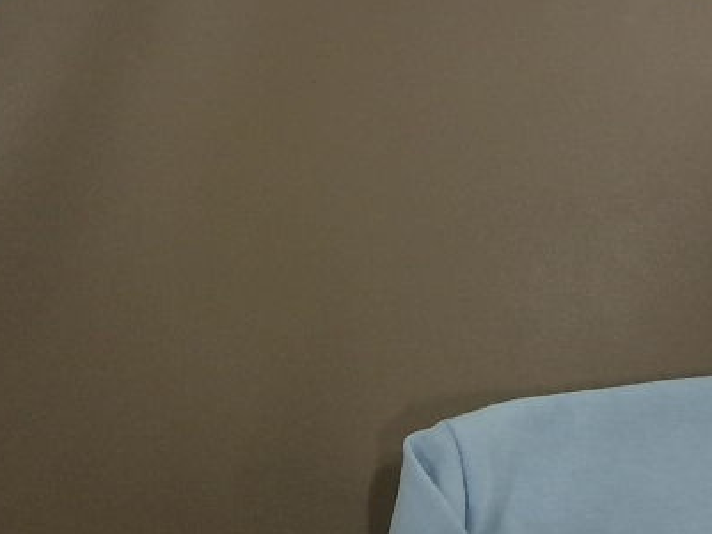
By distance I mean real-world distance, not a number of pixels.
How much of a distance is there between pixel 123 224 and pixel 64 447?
7.0 cm

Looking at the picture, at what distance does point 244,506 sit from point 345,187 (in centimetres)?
10.9

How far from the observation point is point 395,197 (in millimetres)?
276

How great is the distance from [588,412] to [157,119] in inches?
6.56

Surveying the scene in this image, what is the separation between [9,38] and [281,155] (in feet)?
0.33

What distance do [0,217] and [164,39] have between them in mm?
89

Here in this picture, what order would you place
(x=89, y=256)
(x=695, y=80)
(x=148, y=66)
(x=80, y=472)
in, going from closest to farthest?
(x=80, y=472), (x=89, y=256), (x=148, y=66), (x=695, y=80)

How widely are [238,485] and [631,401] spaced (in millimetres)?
120

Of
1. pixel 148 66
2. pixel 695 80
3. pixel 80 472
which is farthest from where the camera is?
pixel 695 80

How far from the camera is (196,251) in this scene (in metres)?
0.25

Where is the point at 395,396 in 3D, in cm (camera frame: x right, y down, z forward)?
(1.1, 3.7, 23.9)

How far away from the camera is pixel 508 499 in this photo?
9.02 inches

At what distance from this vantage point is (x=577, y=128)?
30.7 cm

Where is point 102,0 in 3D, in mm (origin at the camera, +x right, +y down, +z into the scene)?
(-92, -96, 298)

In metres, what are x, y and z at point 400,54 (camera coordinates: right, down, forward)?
(0.017, -0.081, 0.311)

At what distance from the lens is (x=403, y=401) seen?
239mm

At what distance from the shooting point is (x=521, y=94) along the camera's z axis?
31.1 centimetres

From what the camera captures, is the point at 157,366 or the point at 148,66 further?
the point at 148,66

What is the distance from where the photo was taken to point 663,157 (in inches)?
12.10

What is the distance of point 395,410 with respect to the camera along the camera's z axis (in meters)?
0.24

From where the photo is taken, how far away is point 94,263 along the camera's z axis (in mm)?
245

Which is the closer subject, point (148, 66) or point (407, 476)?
point (407, 476)

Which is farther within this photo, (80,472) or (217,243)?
(217,243)
